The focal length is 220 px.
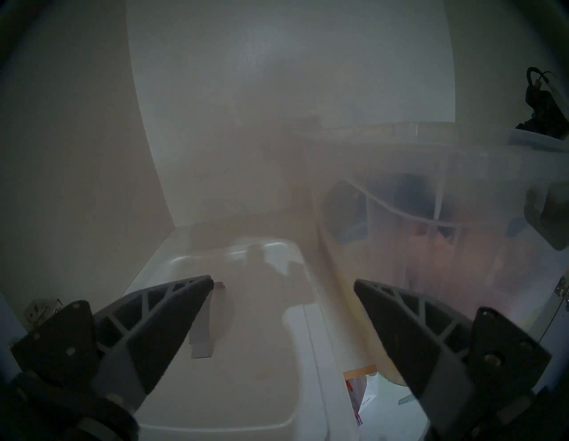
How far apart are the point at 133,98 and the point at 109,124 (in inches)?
5.97

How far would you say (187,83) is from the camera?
0.52 meters

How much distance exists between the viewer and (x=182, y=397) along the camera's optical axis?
0.19 meters

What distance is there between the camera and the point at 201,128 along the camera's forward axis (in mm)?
563

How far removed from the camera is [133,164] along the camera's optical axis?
478 mm

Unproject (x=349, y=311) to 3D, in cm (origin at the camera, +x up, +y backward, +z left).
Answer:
(-12.6, -28.7, -9.1)

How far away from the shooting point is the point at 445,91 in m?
0.59

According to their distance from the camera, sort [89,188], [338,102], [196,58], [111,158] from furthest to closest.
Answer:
[338,102] > [196,58] > [111,158] > [89,188]

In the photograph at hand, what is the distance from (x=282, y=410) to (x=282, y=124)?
23.65 inches

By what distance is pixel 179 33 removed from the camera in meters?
0.46

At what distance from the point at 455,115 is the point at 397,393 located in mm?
1085

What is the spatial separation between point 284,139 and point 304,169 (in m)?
0.11

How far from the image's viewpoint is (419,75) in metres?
0.57

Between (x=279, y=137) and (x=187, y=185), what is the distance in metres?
0.30

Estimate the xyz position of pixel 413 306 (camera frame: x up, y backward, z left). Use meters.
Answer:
(-0.034, -0.078, -0.050)

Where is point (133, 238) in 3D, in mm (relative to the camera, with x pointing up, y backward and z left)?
(-42, -444, 329)

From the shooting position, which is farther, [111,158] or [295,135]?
[295,135]

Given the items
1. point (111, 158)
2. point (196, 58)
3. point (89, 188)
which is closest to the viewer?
point (89, 188)

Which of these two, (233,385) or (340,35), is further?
(340,35)

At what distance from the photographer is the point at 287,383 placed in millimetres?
199

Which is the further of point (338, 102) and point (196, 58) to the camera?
point (338, 102)

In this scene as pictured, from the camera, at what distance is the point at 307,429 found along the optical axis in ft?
0.51

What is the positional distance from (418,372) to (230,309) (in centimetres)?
28.4
